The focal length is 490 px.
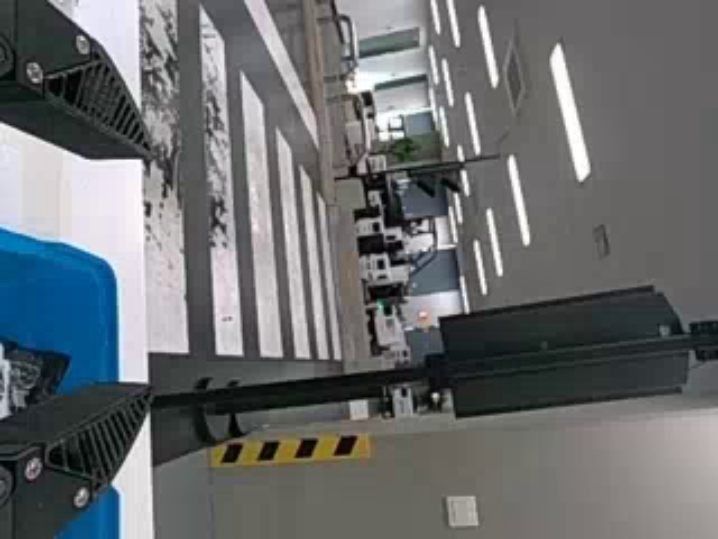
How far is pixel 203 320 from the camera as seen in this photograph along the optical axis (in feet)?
8.257

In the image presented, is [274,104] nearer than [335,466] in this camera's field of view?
No

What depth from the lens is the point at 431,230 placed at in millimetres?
10377

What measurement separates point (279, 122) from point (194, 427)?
133.37 inches

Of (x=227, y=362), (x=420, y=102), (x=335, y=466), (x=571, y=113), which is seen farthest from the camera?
(x=420, y=102)

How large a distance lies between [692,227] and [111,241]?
3320mm

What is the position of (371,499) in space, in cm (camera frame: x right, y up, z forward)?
(5.2, -105.1, 223.1)

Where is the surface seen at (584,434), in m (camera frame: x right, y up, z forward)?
(0.969, -0.714, 2.180)

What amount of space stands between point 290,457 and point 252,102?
9.375 ft

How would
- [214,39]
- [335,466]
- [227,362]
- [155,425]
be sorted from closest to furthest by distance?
[155,425], [335,466], [227,362], [214,39]

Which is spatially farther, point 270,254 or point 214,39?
point 270,254

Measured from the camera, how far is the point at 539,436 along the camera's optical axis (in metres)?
2.199

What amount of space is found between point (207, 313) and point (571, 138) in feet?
12.038

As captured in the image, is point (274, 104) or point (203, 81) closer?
point (203, 81)

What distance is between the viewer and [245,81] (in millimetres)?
3836

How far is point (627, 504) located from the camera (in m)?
2.107

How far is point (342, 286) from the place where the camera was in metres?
7.561

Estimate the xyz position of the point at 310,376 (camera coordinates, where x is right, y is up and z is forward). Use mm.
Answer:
(-478, -1035, 4715)

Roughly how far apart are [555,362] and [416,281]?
28.883ft

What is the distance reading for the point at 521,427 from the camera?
223.0cm

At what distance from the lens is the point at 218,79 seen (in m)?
3.242

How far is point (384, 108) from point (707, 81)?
22.232ft

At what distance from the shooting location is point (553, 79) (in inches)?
195.79
